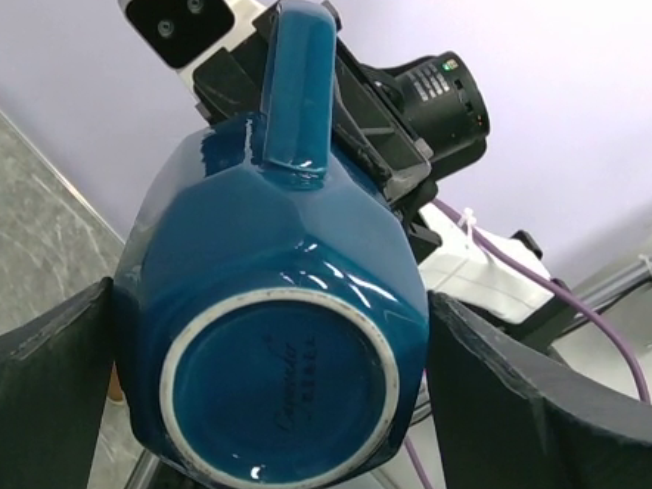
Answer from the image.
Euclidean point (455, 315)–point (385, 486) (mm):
995
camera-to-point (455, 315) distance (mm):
124
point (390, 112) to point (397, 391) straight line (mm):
168
